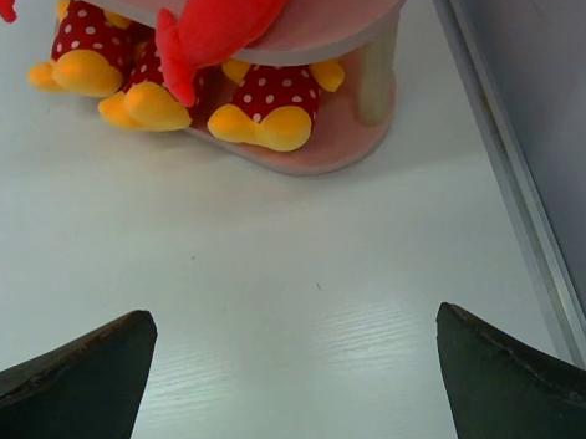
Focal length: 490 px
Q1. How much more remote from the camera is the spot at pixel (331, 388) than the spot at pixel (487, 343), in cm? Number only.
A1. 31.9

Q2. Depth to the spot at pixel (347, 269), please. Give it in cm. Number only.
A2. 46.1

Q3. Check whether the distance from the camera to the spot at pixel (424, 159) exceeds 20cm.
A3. Yes.

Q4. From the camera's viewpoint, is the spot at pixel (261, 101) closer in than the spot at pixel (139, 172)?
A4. Yes.

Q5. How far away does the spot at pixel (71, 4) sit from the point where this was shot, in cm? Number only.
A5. 48.5

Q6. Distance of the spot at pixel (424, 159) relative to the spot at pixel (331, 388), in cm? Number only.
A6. 24.1

